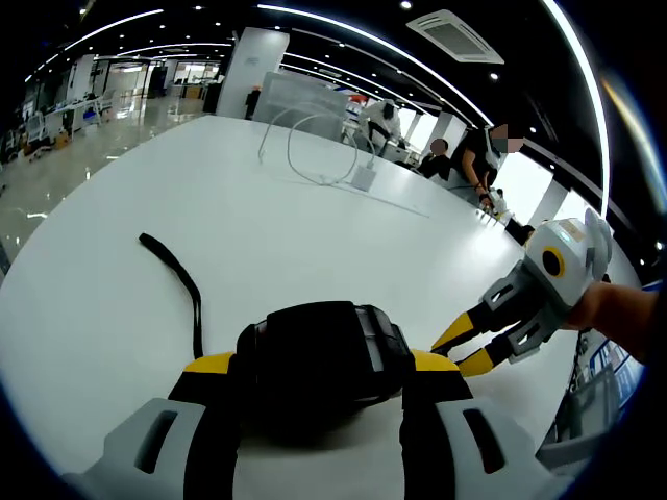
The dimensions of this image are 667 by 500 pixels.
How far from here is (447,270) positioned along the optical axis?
0.354 m

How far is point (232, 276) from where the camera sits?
187 millimetres

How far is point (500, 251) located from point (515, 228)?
1.215 meters

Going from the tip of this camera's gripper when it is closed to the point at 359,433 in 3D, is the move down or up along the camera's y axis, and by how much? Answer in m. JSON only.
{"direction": "down", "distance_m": 0.070}

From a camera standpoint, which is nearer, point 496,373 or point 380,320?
point 380,320

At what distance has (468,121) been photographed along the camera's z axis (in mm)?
4161

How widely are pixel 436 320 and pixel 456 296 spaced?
0.302 feet

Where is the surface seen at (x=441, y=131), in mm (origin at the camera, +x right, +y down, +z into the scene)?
(3122, -3348, 4818)

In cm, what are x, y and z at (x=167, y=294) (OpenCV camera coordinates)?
(-13.0, 3.3, 14.3)

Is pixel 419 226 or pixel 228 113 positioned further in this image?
pixel 228 113

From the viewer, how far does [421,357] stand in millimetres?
92

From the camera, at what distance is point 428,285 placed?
11.46 inches

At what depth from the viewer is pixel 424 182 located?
100.5 centimetres

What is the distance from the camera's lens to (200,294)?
0.160 meters

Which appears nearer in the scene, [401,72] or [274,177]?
[274,177]

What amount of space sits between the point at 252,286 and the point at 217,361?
0.348 feet

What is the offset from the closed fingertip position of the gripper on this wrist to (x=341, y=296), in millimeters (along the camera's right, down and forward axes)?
(10, -15, 104)

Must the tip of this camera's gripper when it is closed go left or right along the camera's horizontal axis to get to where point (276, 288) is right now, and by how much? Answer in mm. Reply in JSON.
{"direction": "left", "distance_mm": 50}

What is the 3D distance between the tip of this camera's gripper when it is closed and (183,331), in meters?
0.108

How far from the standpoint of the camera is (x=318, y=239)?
282mm

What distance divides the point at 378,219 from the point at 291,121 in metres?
0.871

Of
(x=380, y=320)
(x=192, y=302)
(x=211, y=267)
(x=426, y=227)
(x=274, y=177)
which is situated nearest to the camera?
(x=380, y=320)

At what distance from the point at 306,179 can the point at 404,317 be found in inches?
12.75

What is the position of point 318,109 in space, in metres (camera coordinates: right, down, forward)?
(-0.049, -0.757, 0.989)

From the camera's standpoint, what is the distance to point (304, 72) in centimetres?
471.1

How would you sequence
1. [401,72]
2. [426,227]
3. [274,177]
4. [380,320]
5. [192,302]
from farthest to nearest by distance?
[401,72], [426,227], [274,177], [192,302], [380,320]

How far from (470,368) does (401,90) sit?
22.998 ft
